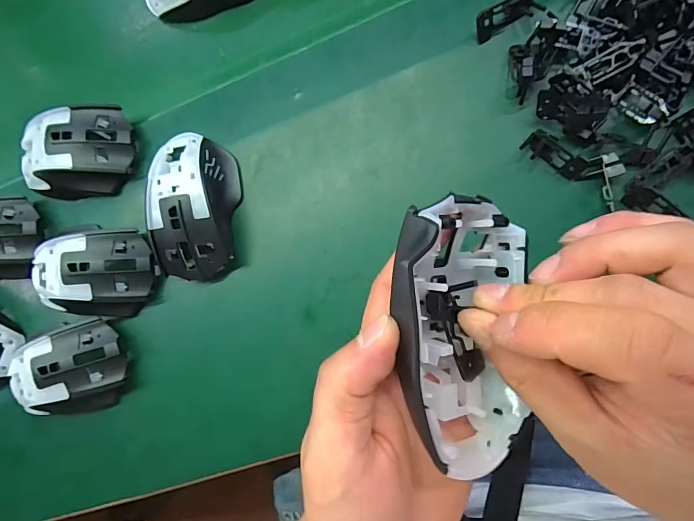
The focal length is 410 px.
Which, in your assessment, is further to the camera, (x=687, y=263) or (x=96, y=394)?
(x=96, y=394)

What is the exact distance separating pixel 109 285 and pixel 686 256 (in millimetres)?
357

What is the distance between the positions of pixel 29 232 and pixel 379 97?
31.1 centimetres

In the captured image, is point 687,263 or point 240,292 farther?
point 240,292

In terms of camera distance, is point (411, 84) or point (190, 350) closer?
point (411, 84)

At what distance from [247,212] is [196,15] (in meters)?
0.174

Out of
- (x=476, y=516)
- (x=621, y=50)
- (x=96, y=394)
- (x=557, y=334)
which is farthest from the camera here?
(x=96, y=394)

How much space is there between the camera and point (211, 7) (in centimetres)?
33.7

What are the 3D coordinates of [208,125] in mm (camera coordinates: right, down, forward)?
(-114, -111, 336)

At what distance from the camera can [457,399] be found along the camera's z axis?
180 millimetres

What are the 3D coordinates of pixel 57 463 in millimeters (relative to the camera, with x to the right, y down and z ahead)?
(-254, 178, 359)

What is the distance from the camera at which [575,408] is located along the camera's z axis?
0.158 meters

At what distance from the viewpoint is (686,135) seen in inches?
10.66

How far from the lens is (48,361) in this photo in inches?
12.62

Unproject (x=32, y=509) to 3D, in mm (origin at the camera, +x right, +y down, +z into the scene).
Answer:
(-280, 222, 365)

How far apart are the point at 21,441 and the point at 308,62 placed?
1.348ft

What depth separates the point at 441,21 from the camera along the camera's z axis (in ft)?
1.006

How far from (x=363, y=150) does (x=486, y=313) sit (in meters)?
0.187

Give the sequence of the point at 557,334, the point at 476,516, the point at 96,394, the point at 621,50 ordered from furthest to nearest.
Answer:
the point at 96,394, the point at 476,516, the point at 621,50, the point at 557,334

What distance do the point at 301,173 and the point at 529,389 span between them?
22.8cm

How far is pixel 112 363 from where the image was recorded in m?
0.333

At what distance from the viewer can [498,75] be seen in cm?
29.6

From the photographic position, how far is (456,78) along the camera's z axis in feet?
0.995
